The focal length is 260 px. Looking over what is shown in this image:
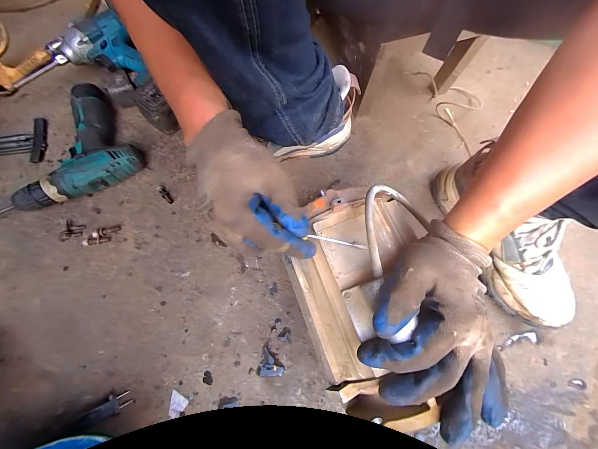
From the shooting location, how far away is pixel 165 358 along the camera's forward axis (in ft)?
1.205

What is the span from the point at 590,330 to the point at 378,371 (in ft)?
1.377

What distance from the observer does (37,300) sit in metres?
0.380

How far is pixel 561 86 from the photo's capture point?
0.186 m

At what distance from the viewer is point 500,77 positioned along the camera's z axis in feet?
1.901

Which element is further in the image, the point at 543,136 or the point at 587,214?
the point at 587,214

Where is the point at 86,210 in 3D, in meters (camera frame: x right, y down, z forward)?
(-0.357, -0.024, 0.430)

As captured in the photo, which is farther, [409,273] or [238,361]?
[238,361]

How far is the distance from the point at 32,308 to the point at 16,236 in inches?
4.91

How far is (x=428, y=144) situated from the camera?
50.9cm

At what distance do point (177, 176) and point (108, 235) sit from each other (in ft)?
0.479

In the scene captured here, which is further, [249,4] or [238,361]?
[238,361]

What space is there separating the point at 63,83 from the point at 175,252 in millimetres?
449

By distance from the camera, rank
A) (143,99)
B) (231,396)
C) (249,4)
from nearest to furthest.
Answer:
1. (249,4)
2. (231,396)
3. (143,99)

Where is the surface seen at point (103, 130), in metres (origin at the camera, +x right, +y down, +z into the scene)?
(-0.342, -0.166, 0.448)

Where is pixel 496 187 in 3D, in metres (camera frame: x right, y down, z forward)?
(0.162, -0.031, 0.211)

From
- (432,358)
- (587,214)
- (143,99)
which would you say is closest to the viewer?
(432,358)

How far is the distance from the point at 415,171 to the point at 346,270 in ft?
1.045

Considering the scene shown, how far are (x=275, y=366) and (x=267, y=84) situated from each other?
14.16 inches

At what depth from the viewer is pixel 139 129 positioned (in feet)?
1.618

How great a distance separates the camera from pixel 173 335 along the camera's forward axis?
0.378 metres

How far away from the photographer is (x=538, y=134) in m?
0.192

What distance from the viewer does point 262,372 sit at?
14.38 inches
